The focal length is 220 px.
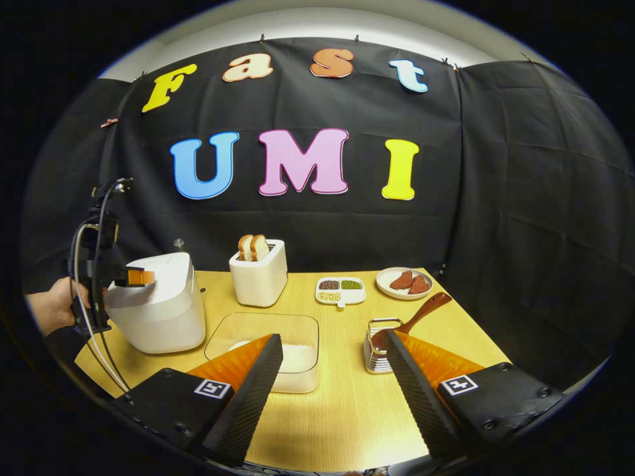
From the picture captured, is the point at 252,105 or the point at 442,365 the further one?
the point at 252,105

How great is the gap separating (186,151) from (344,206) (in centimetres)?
77.9

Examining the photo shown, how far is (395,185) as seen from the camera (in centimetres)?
87.9

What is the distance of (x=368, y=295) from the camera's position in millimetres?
655

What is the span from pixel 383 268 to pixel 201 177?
965 millimetres

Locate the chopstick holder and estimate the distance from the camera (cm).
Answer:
(379,347), 34.1 cm

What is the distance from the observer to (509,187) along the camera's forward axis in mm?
597

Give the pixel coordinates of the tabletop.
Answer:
[344, 410]

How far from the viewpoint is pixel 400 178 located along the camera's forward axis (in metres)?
0.872

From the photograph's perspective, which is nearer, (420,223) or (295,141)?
(295,141)

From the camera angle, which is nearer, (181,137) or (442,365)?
(442,365)

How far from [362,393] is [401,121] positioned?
1.129m

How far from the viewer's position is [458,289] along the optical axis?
890 millimetres

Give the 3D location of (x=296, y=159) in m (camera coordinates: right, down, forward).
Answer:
(-0.088, -0.359, 0.801)

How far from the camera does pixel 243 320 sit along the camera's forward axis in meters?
0.417

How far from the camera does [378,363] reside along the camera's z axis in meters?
0.331

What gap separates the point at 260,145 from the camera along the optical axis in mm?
770

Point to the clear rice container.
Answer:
(297, 358)

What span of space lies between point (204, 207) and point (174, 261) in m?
0.397

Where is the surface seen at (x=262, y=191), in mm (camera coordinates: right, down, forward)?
(-225, -216, 829)
